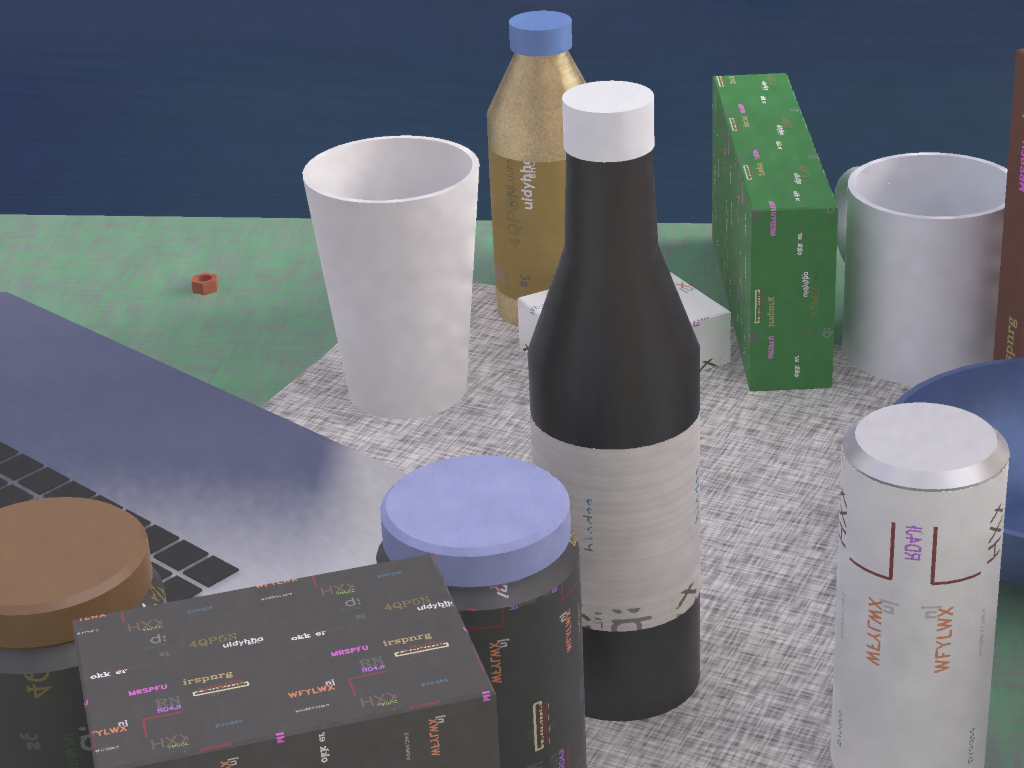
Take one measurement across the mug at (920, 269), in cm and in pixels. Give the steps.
Real size ≈ 7.2 cm
Edges: (845, 269), (999, 269)
Size in pixels = 999 - 845 = 154 px
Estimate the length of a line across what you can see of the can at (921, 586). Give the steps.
Real size ≈ 5.2 cm
Edges: (837, 583), (998, 589)
Size in pixels = √((998 - 837)² + (589 - 583)²) = 161 px
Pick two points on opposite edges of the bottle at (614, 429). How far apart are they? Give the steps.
Real size ≈ 23.5 cm
Edges: (614, 81), (614, 720)
Size in pixels = 720 - 81 = 639 px
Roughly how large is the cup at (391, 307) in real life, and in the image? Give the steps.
Real size ≈ 13.2 cm
Edges: (391, 136), (391, 418)
Size in pixels = 418 - 136 = 282 px
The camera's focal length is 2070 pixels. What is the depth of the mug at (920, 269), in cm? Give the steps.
Distance = focal length × real size / size in pixels = 2070 × 7.2 / 154 = 96.8 cm
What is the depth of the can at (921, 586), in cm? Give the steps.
Distance = focal length × real size / size in pixels = 2070 × 5.2 / 161 = 66.9 cm
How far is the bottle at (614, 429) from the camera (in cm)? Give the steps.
Distance = focal length × real size / size in pixels = 2070 × 23.5 / 639 = 76.1 cm
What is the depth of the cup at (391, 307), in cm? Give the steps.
Distance = focal length × real size / size in pixels = 2070 × 13.2 / 282 = 96.9 cm
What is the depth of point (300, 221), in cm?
118.2
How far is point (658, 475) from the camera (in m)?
0.715
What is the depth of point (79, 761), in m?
0.597
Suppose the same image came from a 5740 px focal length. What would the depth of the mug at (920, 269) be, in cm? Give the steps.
Distance = focal length × real size / size in pixels = 5740 × 7.2 / 154 = 268.4 cm
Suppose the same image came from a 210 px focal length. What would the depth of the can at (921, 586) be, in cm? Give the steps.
Distance = focal length × real size / size in pixels = 210 × 5.2 / 161 = 6.8 cm
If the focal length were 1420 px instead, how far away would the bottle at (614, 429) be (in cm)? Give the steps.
Distance = focal length × real size / size in pixels = 1420 × 23.5 / 639 = 52.2 cm
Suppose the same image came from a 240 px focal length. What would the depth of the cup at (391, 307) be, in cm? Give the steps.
Distance = focal length × real size / size in pixels = 240 × 13.2 / 282 = 11.2 cm
